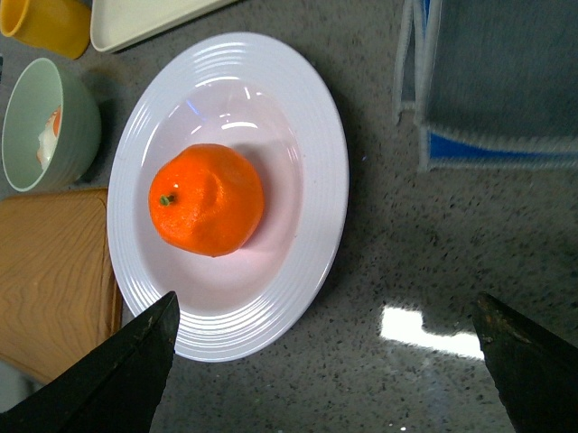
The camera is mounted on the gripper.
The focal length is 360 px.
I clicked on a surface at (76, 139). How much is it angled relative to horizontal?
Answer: Approx. 72°
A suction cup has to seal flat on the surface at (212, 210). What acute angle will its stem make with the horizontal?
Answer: Approx. 45°
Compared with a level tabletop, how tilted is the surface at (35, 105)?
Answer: Approx. 64°
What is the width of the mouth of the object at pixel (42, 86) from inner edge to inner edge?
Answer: Approx. 0.125m
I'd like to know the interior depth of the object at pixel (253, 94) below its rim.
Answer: Approx. 0.030m
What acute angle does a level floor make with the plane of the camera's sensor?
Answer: Approx. 34°
